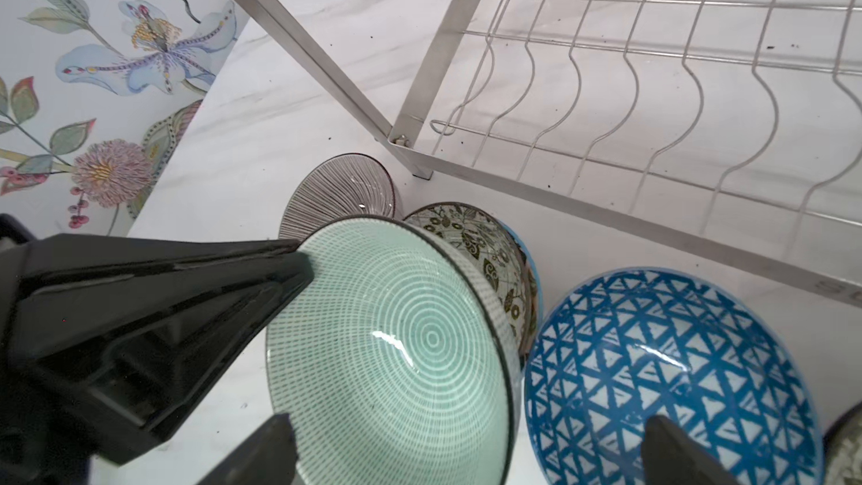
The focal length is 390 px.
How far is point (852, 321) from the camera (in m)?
0.206
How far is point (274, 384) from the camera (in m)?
0.162
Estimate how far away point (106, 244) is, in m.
0.132
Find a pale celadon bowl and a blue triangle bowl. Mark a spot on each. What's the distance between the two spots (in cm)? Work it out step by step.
Pale celadon bowl: pixel (404, 367), depth ≈ 17.7 cm
Blue triangle bowl: pixel (668, 397), depth ≈ 20.9 cm
Difference in the image plane ≈ 14.1 cm
Depth difference = 20.9 − 17.7 = 3.2 cm
Total distance = √(difference in the image plane² + depth difference²) = √(14.1² + 3.2²) = 14.5 cm
